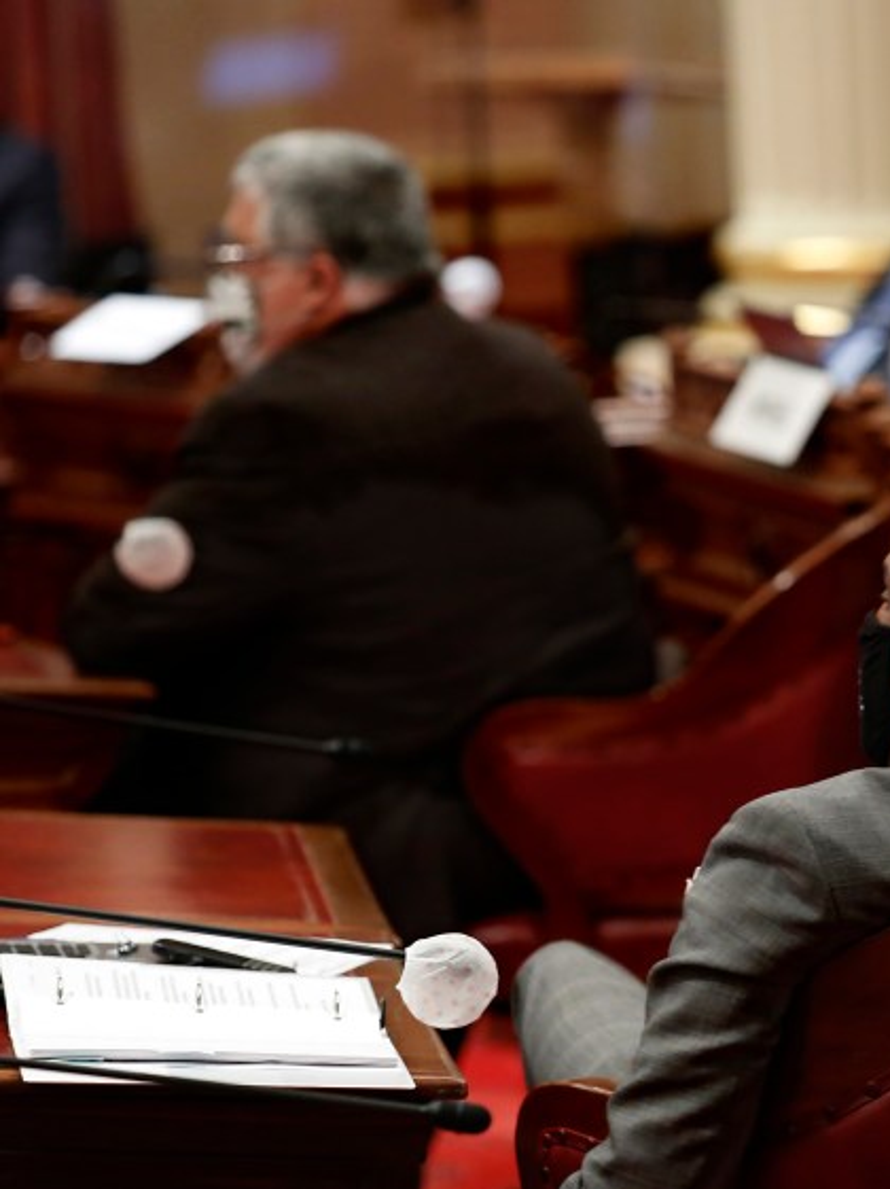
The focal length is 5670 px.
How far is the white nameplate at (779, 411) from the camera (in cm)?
919.5
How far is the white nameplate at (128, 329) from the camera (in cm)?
1074.2
